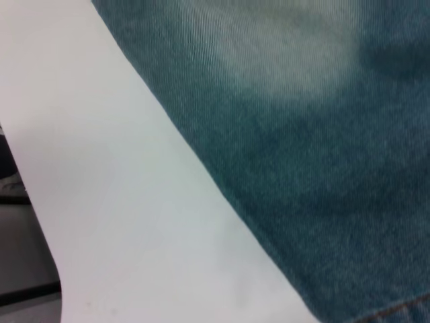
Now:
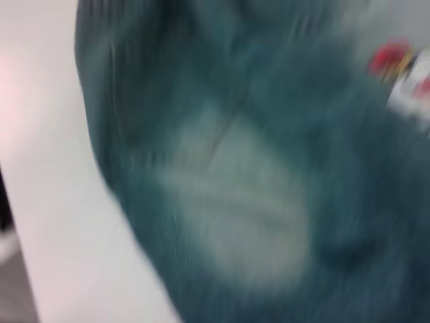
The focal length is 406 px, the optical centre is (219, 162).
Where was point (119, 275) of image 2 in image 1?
[91, 85]
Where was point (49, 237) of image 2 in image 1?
[0, 34]
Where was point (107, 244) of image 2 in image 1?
[73, 47]
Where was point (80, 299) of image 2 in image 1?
[46, 109]
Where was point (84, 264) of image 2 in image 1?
[47, 69]
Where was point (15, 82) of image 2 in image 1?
out of view
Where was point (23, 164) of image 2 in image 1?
out of view
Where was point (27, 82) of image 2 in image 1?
out of view
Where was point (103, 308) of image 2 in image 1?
[74, 122]
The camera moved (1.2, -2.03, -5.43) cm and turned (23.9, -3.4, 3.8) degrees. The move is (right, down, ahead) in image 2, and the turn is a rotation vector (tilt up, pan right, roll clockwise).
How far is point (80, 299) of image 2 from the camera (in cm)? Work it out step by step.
In image 1: (46, 109)
Lens distortion: small
Corrected for the turn = (46, 109) rotated by (-23.9, 3.4, -3.8) degrees = (70, 292)
Disparity in x = 70 - 80 = -10 px
Pixels from centre = 70 - 219 = -149 px
Depth = (focal length * move right - pixels from centre * move ahead) / disparity = (406 * 1.2 - (-149) * (-5.43)) / (-10) = (487.2 - 809.07) / (-10) = -321.87 / (-10) = 32.2 cm
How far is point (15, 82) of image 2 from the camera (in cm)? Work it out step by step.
In image 1: out of view, so can't triangulate
Estimated depth ≈ 50.8 cm
